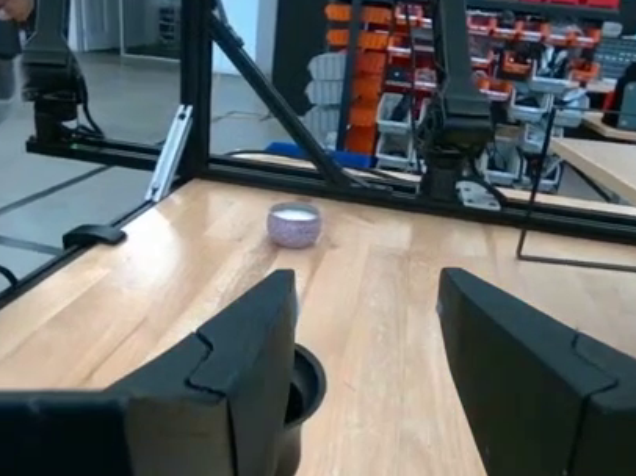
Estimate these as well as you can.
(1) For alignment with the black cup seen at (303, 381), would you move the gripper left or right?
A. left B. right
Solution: A
